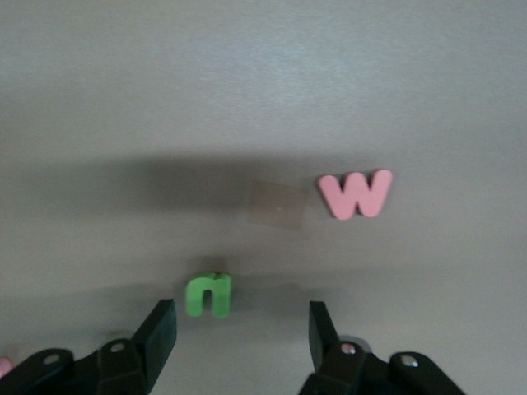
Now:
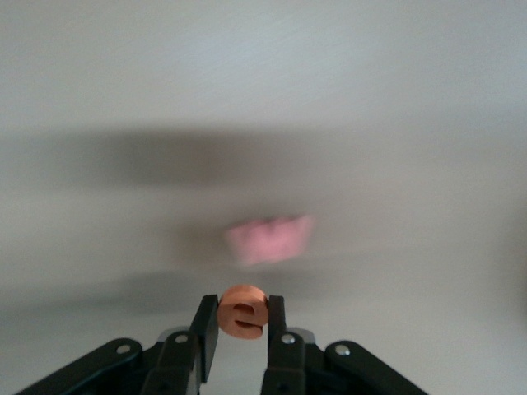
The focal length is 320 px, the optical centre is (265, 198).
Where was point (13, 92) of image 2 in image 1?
[85, 43]
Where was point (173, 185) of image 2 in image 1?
[241, 137]
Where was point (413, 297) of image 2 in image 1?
[511, 269]
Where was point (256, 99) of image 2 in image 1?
[331, 39]
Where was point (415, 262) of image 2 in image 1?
[512, 226]
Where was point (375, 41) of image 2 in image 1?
out of view
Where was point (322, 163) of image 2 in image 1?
[403, 109]
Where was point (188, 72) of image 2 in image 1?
[259, 13]
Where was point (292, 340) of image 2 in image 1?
on the gripper
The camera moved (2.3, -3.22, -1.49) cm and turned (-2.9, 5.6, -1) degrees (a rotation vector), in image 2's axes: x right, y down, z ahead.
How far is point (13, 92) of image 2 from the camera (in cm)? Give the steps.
Same point in image 1: (85, 43)
Lens distortion: small
Without the rotation = (85, 43) rotated by (2.9, -5.6, 1) degrees = (39, 8)
Shift in y = 8 - 92 = -84 px
Pixels from centre = 8 - 198 = -190 px
Depth = (focal length × move down - pixels from centre × move ahead) / shift = (320 × (-3.22) - (-190) × (-1.49)) / (-84) = (-1030.4 - 283.1) / (-84) = -1313.5 / (-84) = 15.6 cm
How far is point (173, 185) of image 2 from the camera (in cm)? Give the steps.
Same point in image 1: (241, 137)
Lens distortion: small
Without the rotation = (241, 137) rotated by (2.9, -5.6, 1) degrees = (210, 118)
Shift in y = 118 - 185 = -67 px
Pixels from centre = 118 - 198 = -80 px
Depth = (focal length × move down - pixels from centre × move ahead) / shift = (320 × (-3.22) - (-80) × (-1.49)) / (-67) = (-1030.4 - 119.2) / (-67) = -1149.6 / (-67) = 17.2 cm
